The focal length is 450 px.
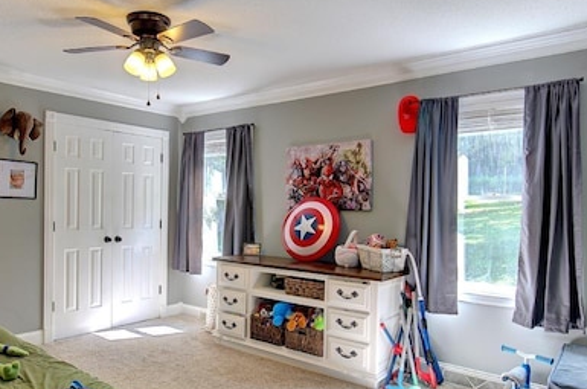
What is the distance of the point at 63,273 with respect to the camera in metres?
4.14

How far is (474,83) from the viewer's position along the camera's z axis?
350cm

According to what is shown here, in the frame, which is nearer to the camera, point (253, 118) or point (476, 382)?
point (476, 382)

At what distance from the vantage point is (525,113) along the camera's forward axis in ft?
10.6

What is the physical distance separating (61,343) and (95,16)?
296 cm

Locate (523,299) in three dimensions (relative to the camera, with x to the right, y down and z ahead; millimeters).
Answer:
(1538, 718, 3120)

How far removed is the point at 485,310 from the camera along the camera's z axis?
3.38m

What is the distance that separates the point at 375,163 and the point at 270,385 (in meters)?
2.01

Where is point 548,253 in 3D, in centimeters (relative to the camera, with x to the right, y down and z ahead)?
(165, 40, 306)

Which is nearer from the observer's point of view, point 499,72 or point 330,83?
point 499,72

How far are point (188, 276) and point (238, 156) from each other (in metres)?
1.62

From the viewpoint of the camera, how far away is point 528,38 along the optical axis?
10.5 ft

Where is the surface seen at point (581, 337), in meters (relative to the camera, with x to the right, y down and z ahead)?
(1.86, 0.94, 3.04)

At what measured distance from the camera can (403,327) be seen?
349cm

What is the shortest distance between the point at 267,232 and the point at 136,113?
1984 mm

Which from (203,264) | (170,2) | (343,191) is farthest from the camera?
(203,264)

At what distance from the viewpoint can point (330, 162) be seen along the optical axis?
415 centimetres

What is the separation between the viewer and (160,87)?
14.4 feet

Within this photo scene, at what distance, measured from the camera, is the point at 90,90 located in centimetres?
437

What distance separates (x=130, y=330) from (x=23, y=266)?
1.25 m

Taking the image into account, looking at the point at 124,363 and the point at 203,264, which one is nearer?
the point at 124,363

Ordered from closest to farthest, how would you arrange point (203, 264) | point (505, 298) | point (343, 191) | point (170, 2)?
point (170, 2), point (505, 298), point (343, 191), point (203, 264)

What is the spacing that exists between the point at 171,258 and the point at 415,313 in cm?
294
